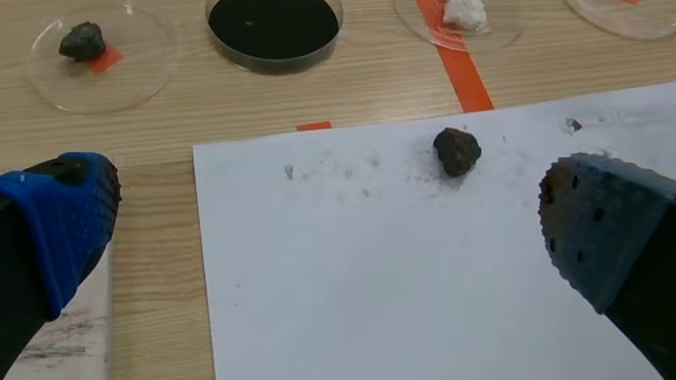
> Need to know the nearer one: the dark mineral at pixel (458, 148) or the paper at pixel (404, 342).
the paper
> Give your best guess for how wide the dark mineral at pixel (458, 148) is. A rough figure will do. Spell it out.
twenty-two millimetres
